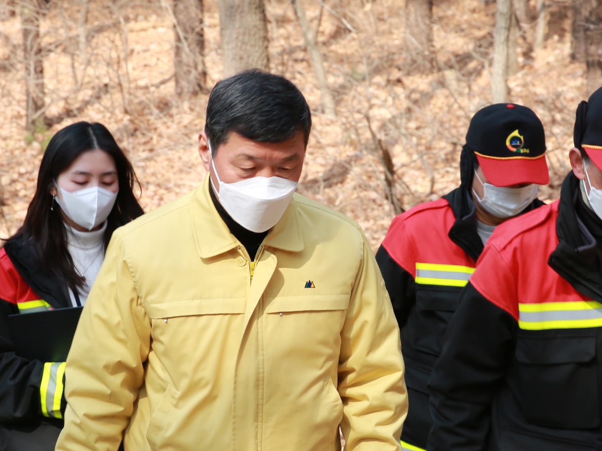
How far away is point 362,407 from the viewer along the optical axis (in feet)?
9.04

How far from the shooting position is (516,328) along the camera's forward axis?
2.96 metres

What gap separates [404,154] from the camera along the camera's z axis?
13.9 m

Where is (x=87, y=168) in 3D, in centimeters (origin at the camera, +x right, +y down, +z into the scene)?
(-69, -18, 341)

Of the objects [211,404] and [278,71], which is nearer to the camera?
[211,404]

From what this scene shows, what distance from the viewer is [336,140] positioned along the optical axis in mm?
15498

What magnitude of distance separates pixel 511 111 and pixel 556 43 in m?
19.3

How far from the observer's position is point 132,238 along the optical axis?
105 inches

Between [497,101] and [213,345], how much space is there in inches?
373

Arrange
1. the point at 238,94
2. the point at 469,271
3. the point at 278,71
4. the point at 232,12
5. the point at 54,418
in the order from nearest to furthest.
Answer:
the point at 238,94
the point at 54,418
the point at 469,271
the point at 232,12
the point at 278,71

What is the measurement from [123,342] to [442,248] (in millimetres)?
1730

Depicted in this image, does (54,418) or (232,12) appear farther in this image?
(232,12)

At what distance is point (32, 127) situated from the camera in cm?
1532

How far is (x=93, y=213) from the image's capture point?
341 centimetres

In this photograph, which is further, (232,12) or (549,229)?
(232,12)

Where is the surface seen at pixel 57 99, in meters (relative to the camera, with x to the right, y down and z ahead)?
(-3.60, -1.86, 15.54)

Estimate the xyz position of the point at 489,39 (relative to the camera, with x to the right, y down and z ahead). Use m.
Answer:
(3.77, -3.75, 21.76)

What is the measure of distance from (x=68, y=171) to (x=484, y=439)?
5.05 feet

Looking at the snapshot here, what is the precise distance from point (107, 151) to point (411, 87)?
1036cm

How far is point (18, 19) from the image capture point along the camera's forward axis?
15.0 metres

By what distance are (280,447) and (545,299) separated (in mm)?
841

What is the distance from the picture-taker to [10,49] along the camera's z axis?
14.9 metres

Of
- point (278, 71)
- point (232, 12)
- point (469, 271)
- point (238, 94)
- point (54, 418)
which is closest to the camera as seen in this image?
point (238, 94)
